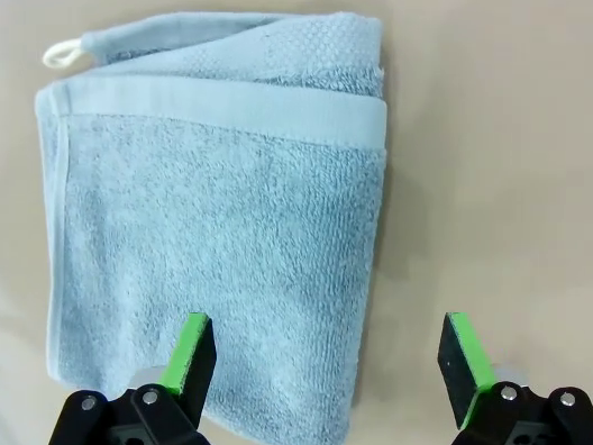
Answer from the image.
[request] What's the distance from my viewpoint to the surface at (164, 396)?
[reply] 0.096m
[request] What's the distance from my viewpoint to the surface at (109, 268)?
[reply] 0.201m
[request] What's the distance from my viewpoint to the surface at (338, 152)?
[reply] 0.144m
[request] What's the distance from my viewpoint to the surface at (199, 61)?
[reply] 0.157m
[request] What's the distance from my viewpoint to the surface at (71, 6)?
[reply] 0.187m
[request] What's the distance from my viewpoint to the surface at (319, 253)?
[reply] 0.157m
